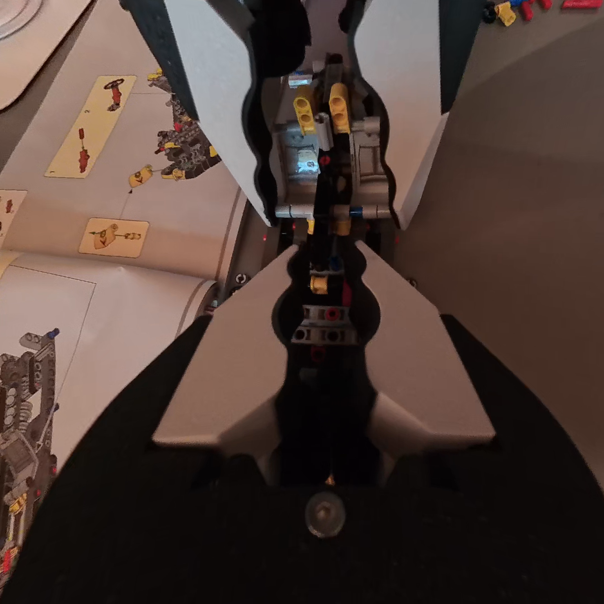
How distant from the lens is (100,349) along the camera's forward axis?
7.22 inches

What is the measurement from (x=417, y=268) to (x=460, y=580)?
0.479 feet

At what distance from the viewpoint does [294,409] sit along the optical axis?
7.2cm

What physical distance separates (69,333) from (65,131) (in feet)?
0.545

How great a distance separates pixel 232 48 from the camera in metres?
0.104

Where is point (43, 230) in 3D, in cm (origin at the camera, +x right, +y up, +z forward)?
(-16.4, 4.7, 22.7)

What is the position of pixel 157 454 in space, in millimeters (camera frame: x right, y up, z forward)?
(-26, -28, 66)

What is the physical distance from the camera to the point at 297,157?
0.170m

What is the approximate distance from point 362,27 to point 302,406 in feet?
0.441

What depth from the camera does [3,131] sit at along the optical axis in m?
0.273

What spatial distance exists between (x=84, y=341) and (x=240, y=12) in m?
0.168

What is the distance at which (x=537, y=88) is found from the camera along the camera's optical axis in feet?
0.614

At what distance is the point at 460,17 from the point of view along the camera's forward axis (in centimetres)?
8.4

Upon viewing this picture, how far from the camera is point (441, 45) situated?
0.294 ft

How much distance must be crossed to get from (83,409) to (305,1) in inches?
12.74

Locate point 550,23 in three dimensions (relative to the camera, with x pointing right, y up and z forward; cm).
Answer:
(17.1, 19.0, 19.9)

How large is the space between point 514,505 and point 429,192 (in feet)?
0.549

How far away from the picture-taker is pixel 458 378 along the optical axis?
75mm
